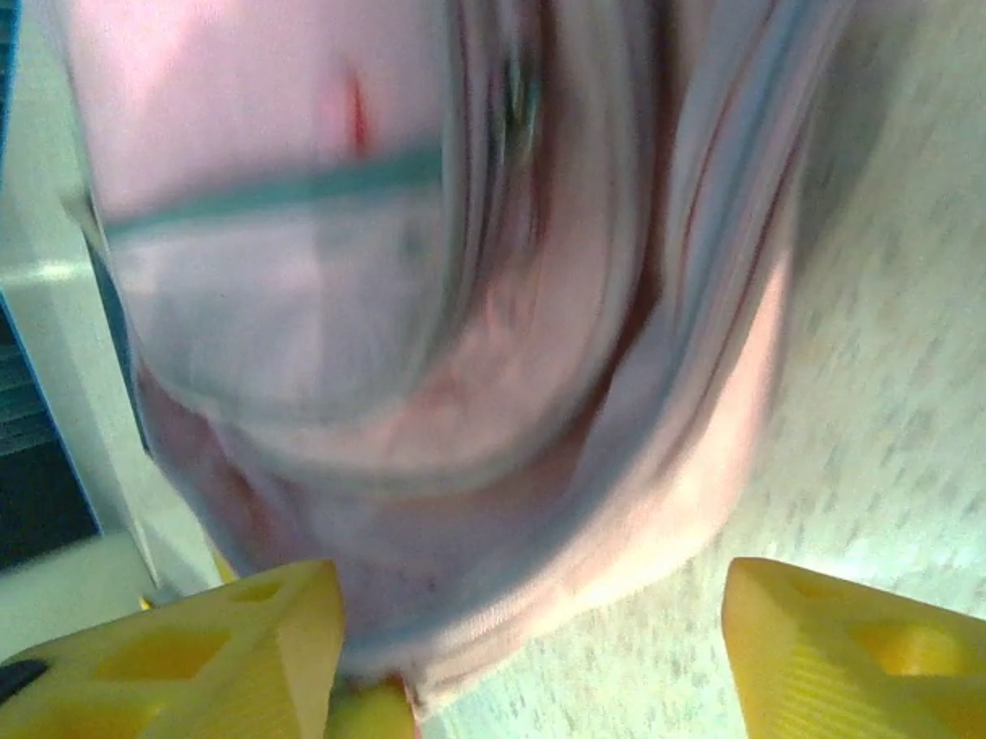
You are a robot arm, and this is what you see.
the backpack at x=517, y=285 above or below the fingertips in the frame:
above
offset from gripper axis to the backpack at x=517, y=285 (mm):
left: 3, up: 25
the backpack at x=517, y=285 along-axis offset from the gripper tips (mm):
63
